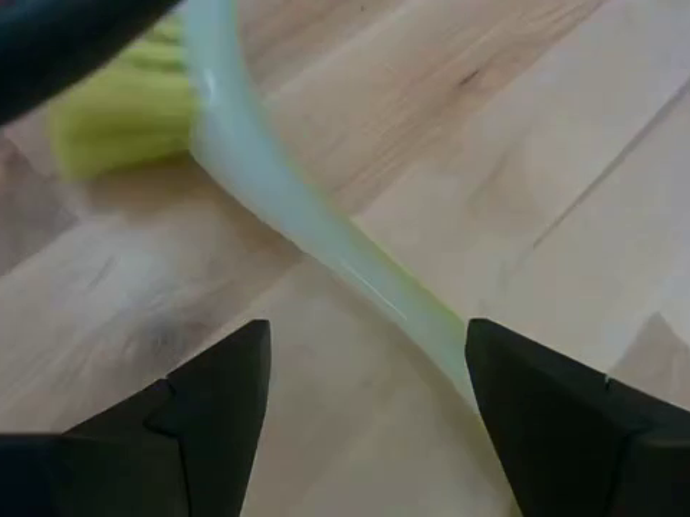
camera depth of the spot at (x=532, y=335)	13.5 cm
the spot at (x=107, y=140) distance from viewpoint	11.2 cm
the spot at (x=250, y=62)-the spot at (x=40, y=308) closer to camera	The spot at (x=40, y=308)
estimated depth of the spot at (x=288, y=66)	13.3 cm
